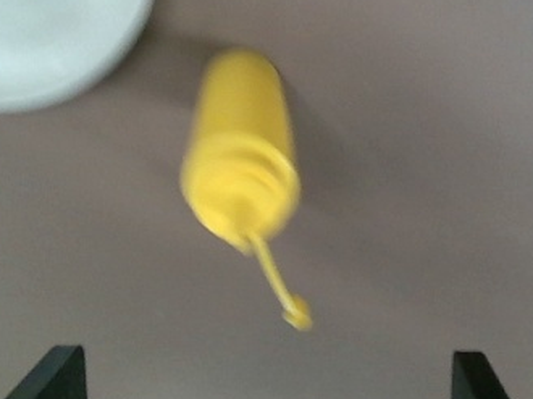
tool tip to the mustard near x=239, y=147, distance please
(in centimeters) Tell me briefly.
approx 13.9 cm

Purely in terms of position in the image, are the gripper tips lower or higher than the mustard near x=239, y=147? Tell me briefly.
In the image, the gripper tips appear lower than the mustard near x=239, y=147.

